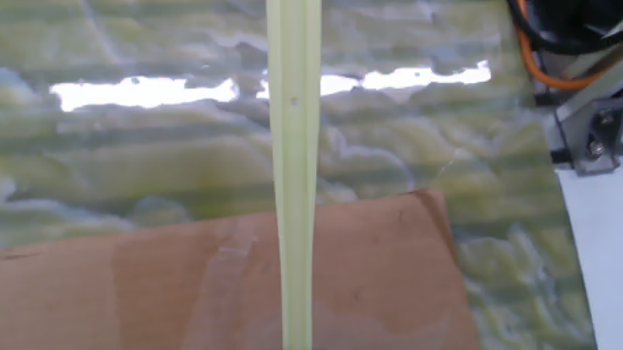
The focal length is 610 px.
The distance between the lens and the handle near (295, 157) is 15.8 centimetres.
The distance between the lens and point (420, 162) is 37.1 centimetres.
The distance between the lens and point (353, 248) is 33.7 centimetres.
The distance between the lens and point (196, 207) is 33.4 centimetres.
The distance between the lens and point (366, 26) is 39.5 centimetres.
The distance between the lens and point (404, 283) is 33.6 centimetres.
